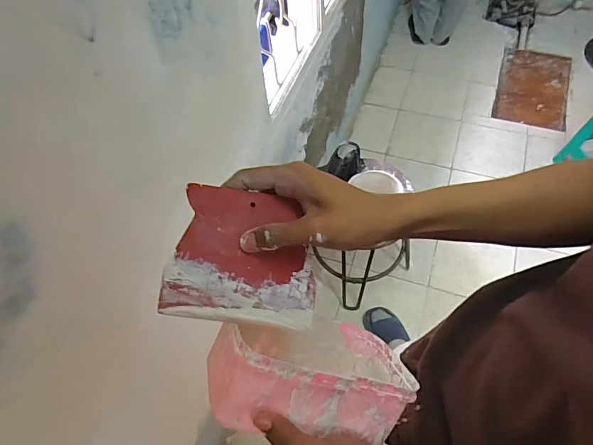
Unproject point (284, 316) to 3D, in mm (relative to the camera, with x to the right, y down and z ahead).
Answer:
(-10, 77, 344)

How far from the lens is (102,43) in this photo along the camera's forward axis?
48.0cm

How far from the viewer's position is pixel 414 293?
1.565 meters

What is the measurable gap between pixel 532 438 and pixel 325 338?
206 mm

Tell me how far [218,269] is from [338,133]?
150.7 centimetres

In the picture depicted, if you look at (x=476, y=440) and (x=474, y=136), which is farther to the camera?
(x=474, y=136)

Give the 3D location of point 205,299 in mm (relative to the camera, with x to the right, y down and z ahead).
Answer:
(-74, 63, 341)

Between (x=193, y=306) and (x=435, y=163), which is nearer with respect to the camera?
(x=193, y=306)

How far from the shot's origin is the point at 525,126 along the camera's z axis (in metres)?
1.964

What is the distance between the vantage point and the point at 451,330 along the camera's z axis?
0.434 m

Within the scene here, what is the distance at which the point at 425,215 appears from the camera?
13.73 inches

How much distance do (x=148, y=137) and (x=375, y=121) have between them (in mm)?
1579

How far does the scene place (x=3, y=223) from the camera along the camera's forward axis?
42.7cm

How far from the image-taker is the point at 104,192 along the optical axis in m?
0.596

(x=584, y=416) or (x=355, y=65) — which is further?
(x=355, y=65)

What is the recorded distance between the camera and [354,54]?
5.504 feet

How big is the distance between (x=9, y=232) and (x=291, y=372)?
1.083ft

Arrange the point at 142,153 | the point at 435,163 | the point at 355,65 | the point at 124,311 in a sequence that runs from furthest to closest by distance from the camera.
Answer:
the point at 435,163 → the point at 355,65 → the point at 124,311 → the point at 142,153

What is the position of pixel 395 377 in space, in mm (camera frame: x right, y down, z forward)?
(99, 154, 416)

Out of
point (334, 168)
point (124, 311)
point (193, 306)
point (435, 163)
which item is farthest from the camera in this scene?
point (435, 163)

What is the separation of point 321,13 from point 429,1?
1278 millimetres

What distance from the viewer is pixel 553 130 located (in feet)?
6.476

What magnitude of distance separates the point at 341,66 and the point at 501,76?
1.110m
